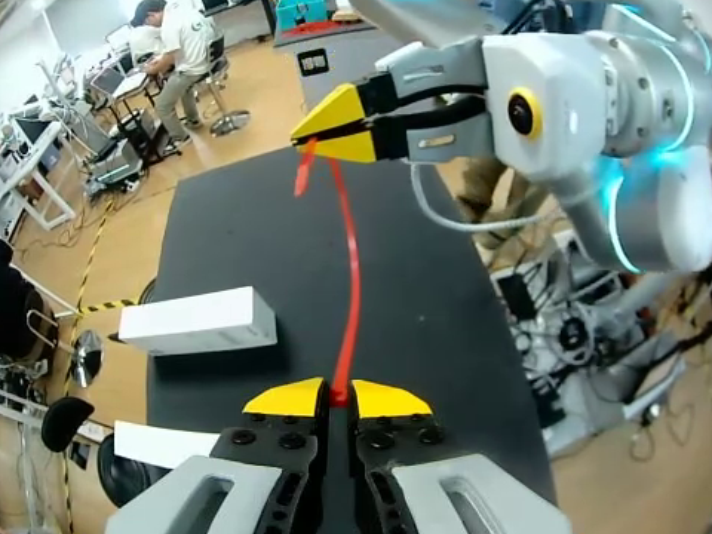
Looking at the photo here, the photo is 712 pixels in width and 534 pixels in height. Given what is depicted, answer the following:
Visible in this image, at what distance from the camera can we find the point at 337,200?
676 mm

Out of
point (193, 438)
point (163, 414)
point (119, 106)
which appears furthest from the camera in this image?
point (119, 106)

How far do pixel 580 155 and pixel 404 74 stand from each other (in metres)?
0.108

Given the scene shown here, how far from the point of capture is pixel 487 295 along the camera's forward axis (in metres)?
0.527

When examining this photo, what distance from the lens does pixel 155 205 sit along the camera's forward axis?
1.948 meters

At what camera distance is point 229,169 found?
78.4 centimetres

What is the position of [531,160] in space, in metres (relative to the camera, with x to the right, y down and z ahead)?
(0.094, -0.055, 0.142)

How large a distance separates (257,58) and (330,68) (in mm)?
2513

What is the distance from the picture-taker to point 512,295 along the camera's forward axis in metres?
1.165

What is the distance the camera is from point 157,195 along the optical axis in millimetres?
2003

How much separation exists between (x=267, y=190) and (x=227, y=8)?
3.910 metres

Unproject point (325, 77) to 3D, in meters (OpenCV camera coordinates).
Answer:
(-0.161, -1.051, 1.518)

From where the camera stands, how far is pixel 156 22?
4.271 feet

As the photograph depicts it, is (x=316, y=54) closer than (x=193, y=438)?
No

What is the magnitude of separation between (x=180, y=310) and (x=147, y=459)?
25.3 cm

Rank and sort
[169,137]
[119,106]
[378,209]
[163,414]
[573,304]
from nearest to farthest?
[163,414]
[378,209]
[573,304]
[169,137]
[119,106]

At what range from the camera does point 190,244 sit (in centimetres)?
66.4

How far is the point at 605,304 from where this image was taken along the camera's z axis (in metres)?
0.940

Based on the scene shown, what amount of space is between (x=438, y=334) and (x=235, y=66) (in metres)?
4.049

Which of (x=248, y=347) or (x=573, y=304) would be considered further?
(x=573, y=304)

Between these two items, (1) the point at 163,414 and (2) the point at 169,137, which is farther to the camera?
(2) the point at 169,137

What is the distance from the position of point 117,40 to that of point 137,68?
10.063 ft

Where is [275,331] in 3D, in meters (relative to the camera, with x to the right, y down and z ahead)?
(-0.140, 0.114, 0.531)
